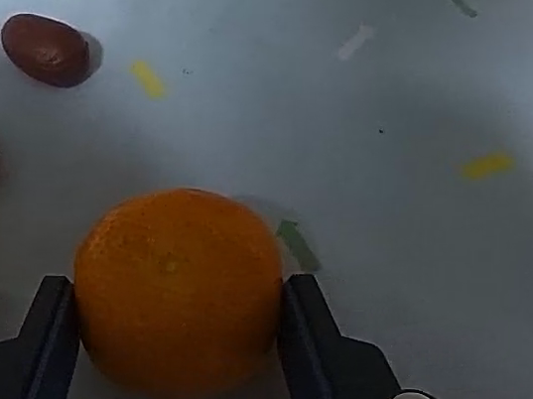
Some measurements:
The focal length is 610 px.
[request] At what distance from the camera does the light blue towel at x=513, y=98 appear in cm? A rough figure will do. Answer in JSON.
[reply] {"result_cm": 17}
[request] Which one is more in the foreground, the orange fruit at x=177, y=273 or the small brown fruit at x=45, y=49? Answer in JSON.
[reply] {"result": "orange fruit"}
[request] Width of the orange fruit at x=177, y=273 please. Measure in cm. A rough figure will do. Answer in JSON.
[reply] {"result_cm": 4}
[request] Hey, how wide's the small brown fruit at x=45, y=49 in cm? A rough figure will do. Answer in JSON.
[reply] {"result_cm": 2}
